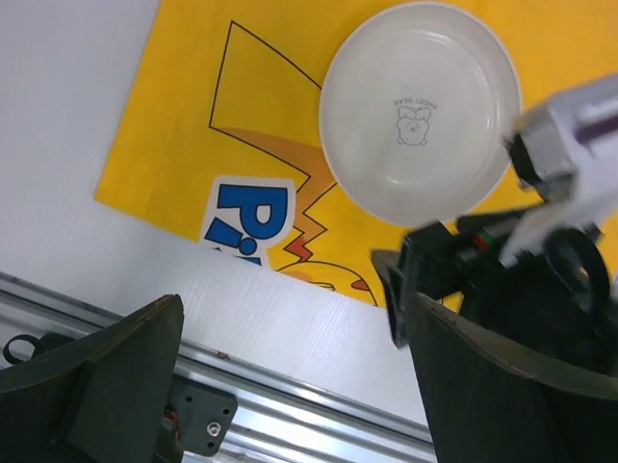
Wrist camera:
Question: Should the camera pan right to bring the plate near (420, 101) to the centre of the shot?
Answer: yes

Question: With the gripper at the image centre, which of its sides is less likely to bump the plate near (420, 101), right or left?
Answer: left

